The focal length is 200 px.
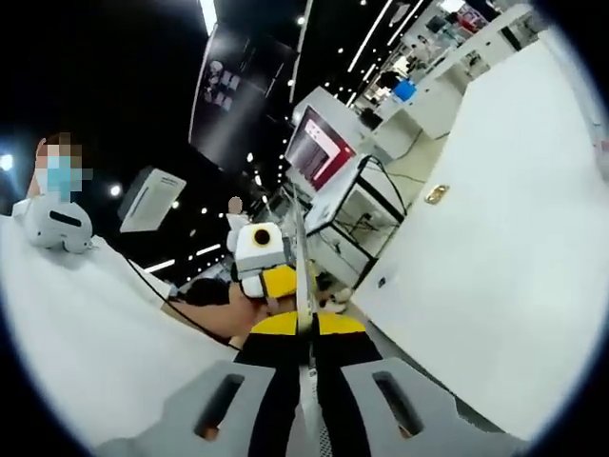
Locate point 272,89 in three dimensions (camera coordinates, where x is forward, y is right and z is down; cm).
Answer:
(51.3, -10.3, -41.3)

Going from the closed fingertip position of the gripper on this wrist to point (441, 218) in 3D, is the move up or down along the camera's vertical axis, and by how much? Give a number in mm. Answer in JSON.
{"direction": "up", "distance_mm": 68}

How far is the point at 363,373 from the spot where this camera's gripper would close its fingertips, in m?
0.076

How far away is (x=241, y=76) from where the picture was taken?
0.499 meters

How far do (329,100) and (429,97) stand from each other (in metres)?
2.995

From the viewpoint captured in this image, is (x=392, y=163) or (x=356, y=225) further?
(x=392, y=163)

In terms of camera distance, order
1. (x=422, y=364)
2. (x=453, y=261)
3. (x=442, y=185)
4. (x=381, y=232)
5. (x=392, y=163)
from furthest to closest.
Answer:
1. (x=392, y=163)
2. (x=381, y=232)
3. (x=442, y=185)
4. (x=453, y=261)
5. (x=422, y=364)

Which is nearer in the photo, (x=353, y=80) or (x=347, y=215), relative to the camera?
(x=347, y=215)

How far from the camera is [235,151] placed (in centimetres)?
74.9

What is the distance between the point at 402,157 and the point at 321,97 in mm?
2572

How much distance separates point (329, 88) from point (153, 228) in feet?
17.484

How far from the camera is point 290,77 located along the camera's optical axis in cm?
327.3

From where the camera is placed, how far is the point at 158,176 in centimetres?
188.0

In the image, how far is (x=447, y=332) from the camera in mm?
182

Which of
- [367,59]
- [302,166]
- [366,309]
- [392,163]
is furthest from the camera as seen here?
[367,59]

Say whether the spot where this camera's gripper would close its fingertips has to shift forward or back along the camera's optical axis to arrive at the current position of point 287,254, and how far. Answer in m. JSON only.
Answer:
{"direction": "forward", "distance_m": 0.152}

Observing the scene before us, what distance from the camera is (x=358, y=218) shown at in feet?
7.659

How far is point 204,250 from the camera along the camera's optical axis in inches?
186.19

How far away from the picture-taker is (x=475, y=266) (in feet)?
0.683

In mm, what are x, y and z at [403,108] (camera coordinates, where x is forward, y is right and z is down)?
(2327, 1426, -1698)

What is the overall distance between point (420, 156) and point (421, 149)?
0.262 m

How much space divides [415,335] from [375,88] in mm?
6017

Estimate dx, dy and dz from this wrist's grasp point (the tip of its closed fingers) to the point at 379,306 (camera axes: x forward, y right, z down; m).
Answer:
(0.224, 0.131, 0.104)

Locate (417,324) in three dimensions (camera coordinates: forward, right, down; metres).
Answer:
(0.240, 0.166, 0.149)

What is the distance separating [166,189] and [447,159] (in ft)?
9.544

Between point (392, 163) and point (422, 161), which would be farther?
point (392, 163)

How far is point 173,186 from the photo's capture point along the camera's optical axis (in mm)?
2312
